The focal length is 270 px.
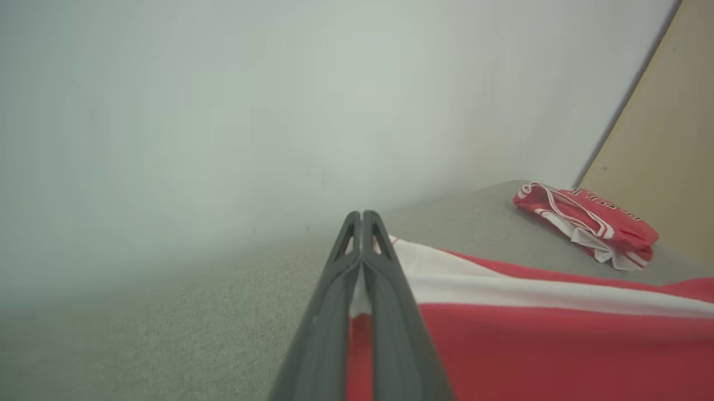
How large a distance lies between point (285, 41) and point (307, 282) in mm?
327

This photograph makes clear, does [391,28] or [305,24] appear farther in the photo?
[391,28]

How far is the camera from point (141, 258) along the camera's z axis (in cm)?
39.6

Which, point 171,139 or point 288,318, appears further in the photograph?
point 171,139

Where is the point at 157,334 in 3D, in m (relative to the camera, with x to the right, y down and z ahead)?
(-0.174, 0.105, 0.226)

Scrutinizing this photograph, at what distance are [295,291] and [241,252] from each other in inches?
9.49

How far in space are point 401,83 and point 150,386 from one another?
1.746 ft

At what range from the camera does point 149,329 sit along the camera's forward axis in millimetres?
229

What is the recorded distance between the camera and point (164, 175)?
36.5 cm

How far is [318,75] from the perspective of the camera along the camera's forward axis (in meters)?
0.414

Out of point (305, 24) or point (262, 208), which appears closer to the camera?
point (305, 24)

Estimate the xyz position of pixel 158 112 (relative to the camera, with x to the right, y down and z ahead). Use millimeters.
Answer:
(-251, -127, 331)

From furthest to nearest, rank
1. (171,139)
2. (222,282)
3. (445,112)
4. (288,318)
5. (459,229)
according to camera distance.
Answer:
(445,112), (459,229), (171,139), (222,282), (288,318)

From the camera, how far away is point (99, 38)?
0.892 ft

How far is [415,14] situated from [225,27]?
0.305m

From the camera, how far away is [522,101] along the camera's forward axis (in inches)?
27.64

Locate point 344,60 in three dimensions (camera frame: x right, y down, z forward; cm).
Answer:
(-2.2, -24.2, 42.4)

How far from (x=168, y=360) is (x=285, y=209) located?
31.2 cm

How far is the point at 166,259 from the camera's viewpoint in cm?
41.6

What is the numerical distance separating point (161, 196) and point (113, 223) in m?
0.071

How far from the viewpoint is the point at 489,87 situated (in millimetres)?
615

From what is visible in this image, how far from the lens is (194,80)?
336 mm

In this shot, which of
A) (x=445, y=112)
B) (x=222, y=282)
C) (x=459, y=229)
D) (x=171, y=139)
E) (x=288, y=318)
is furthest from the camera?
(x=445, y=112)
